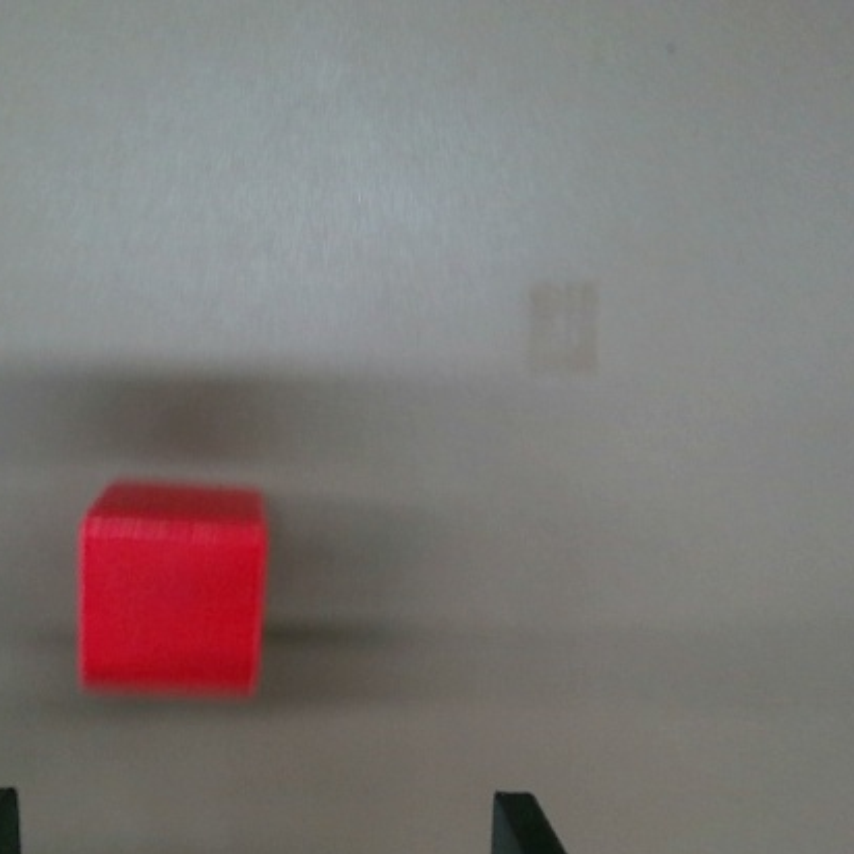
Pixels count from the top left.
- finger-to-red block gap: 6.4 cm
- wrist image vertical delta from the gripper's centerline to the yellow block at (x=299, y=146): no yellow block in view
